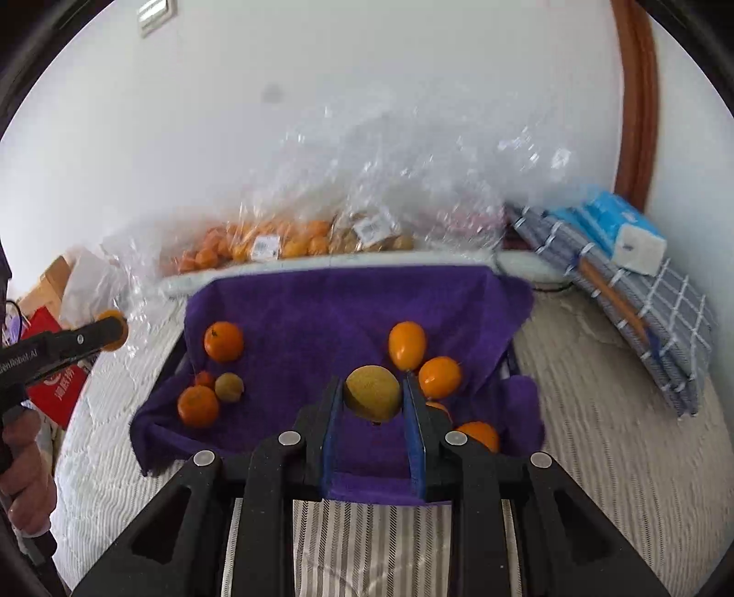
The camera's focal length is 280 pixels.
Q: Can you tell me whether the surface at (598, 241) or the surface at (414, 420) is closer to the camera?
A: the surface at (414, 420)
Q: I'm wondering how far the surface at (323, 172) is from the surface at (324, 273). Give it in inches. No need to be exact.
A: 7 inches
Q: Would the surface at (324, 273) be farther from the viewpoint than the surface at (323, 172)?
A: no
Q: What distance separates the surface at (418, 428) from the surface at (600, 381) in inches? No need to be exact.
A: 9 inches
Q: Measure how far the surface at (414, 420) and the surface at (227, 286) are from each other. Give it in inches. No need to be exact.
A: 12 inches
Q: Give the depth of the surface at (418, 428) relative to the camera. Give it in inches. No need to be exact.
A: 3 inches
Q: So how far away from us is the surface at (600, 381) in this picture in inches? No need to be exact.
A: 8 inches
Q: Depth reading at the surface at (227, 286) in inches? No need to be exact.
A: 12 inches
